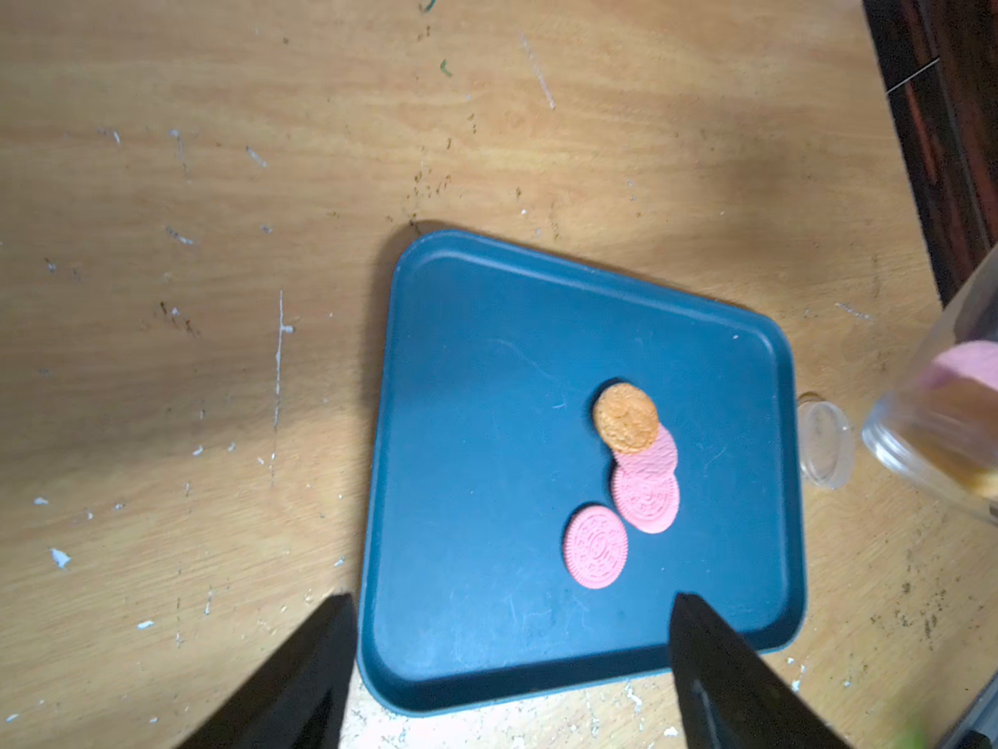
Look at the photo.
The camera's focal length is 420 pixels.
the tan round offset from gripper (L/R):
7cm to the right.
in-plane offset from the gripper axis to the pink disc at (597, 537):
5cm to the right and 10cm down.
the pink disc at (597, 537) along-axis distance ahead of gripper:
12cm.
